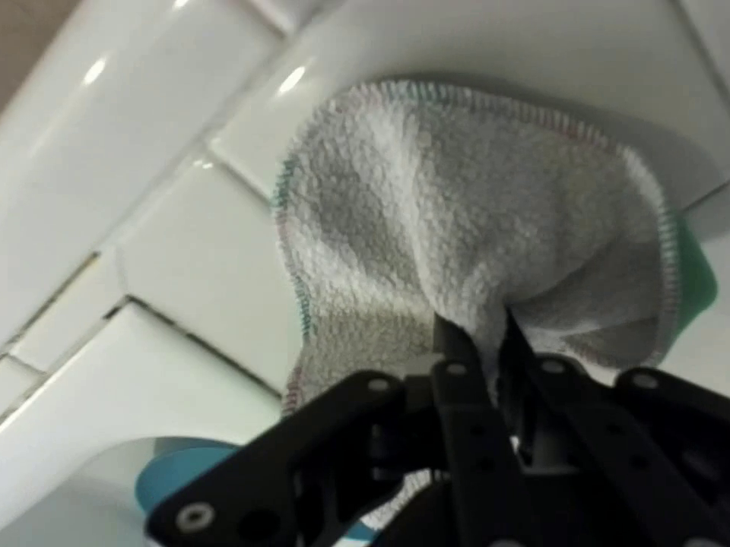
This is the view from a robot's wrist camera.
Out of the white towel @ <464, 206> and the surface at <635, 377>, closest to the camera is the surface at <635, 377>.
Out of the surface at <79, 114> and the surface at <125, 371>, closest to the camera is the surface at <79, 114>.
Out of the surface at <480, 385> and the surface at <21, 164>, closest to the camera is the surface at <480, 385>.
The photo places the surface at <478, 51> at a depth of 140 millimeters.
The distance from the camera to the surface at <556, 194> comes out to 144 millimeters.
